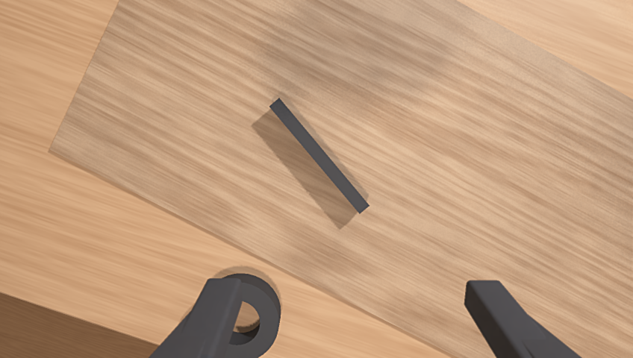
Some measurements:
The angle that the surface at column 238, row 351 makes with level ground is 0 deg.
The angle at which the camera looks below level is 85 deg.
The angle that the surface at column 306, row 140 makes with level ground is 0 deg.
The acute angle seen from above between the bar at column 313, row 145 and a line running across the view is 50 deg.
